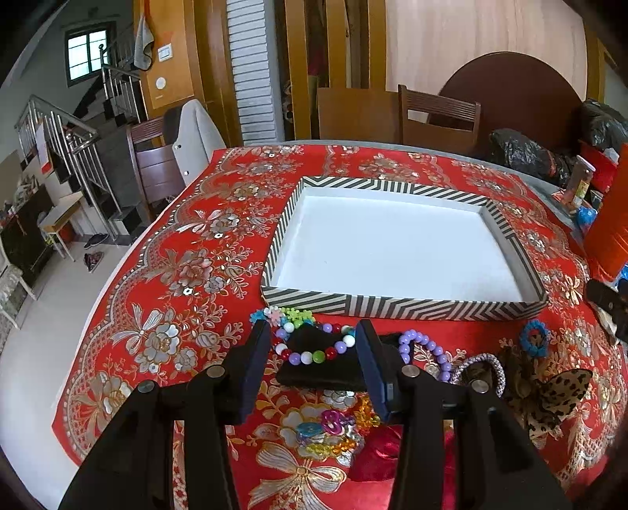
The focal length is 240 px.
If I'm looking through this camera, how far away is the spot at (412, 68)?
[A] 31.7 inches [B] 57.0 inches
[A]
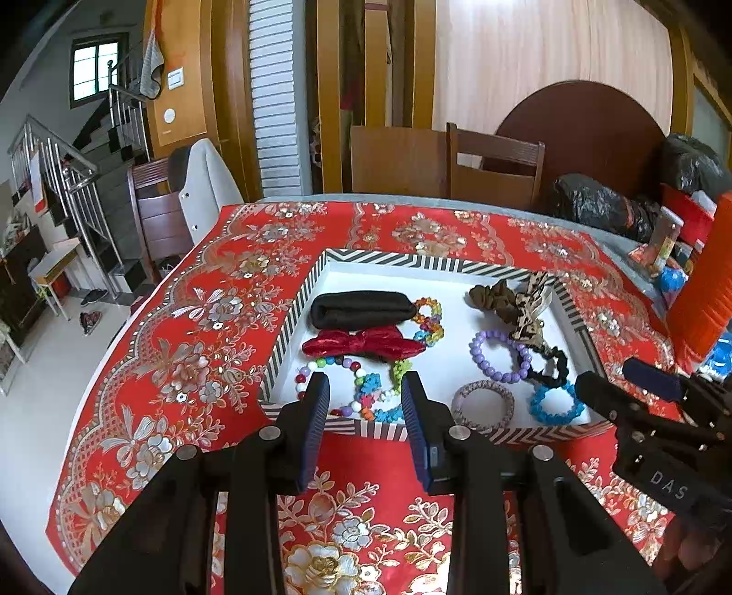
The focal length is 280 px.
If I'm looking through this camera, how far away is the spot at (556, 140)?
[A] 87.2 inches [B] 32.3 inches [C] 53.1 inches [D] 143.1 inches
[B]
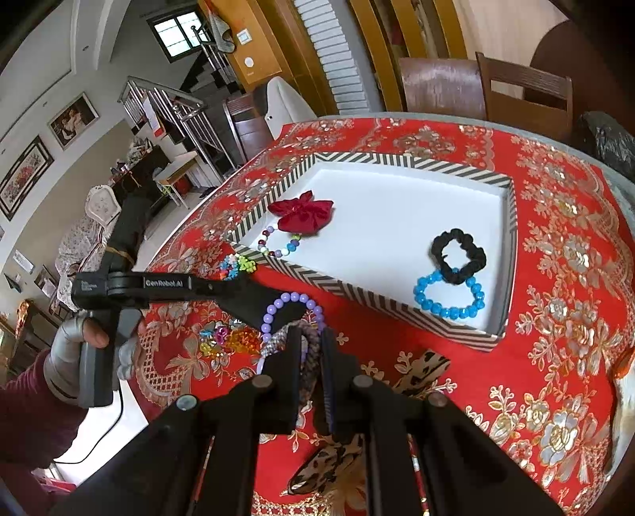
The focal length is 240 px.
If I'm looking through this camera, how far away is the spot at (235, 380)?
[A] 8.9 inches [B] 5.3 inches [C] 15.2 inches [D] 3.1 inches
[A]
